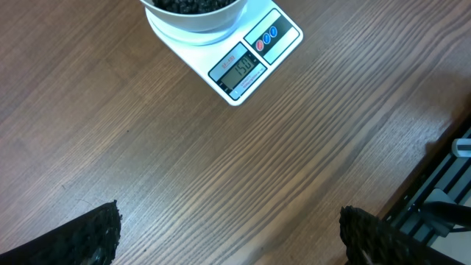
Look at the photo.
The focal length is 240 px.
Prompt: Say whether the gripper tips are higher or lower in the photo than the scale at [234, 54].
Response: Lower.

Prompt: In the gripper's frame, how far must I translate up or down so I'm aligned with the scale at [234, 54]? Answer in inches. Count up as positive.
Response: 1

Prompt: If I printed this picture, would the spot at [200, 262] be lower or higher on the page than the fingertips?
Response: Lower.

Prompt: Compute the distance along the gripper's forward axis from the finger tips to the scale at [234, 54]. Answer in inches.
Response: 11

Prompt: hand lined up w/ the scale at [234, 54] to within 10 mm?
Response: Nope.

